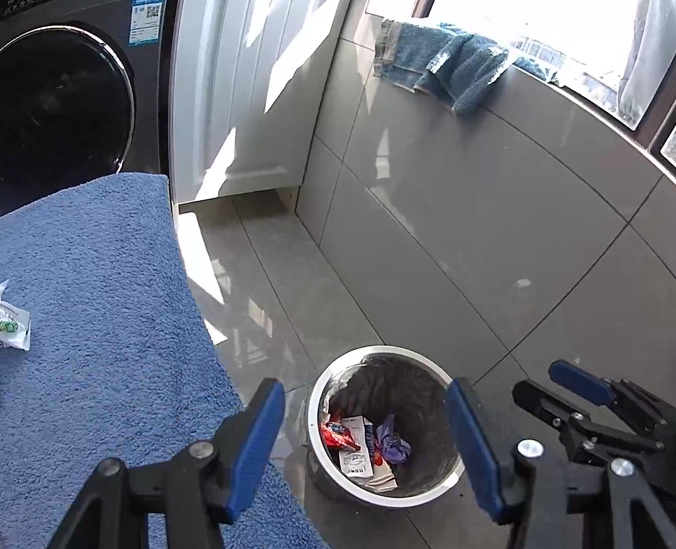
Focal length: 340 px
> Is distance camera to point (x=330, y=234) smaller than 700 mm? Reply YES or NO.
NO
> Pick the nearer of point (x=340, y=433) and point (x=211, y=322).
point (x=340, y=433)
> What's the depth to point (x=354, y=366)?
495 mm
> Tell me the distance from the camera to point (x=359, y=122).
726 mm
> Compute the depth of point (x=265, y=131) in camera coordinates.
840 mm
> How much is the distance from point (x=359, y=122) to point (x=265, y=131)?
273 mm
